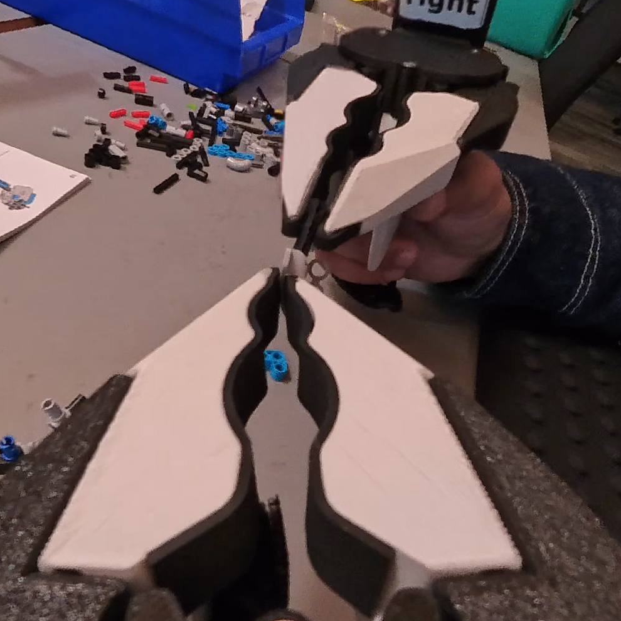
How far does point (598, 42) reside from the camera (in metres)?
0.98

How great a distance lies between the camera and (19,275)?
0.871 ft

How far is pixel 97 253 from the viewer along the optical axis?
0.973ft

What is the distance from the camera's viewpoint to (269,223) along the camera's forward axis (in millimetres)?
379

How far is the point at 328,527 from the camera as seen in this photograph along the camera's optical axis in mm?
71

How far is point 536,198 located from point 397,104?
118 millimetres

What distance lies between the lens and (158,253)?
0.31m

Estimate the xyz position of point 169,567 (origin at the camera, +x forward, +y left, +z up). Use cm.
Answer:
(6.3, 1.8, -3.3)

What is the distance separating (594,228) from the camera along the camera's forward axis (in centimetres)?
30.4

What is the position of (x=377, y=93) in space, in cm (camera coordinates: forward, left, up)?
(19.4, -2.4, 8.1)

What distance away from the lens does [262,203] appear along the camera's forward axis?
396 millimetres

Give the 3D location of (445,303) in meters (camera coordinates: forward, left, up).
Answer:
(0.372, -0.096, 0.005)

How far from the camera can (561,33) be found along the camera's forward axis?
1265 millimetres
